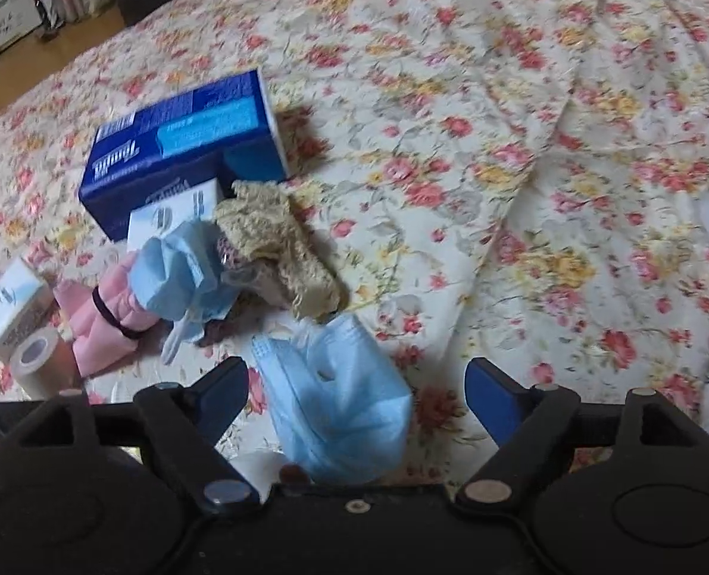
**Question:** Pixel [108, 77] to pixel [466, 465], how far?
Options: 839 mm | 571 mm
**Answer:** 571 mm

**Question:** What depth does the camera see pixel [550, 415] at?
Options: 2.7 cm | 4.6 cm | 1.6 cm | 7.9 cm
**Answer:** 7.9 cm

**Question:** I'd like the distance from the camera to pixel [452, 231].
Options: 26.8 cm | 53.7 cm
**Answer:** 26.8 cm

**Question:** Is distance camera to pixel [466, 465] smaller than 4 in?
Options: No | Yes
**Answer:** No

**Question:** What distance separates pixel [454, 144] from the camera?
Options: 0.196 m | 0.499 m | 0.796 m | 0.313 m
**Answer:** 0.313 m

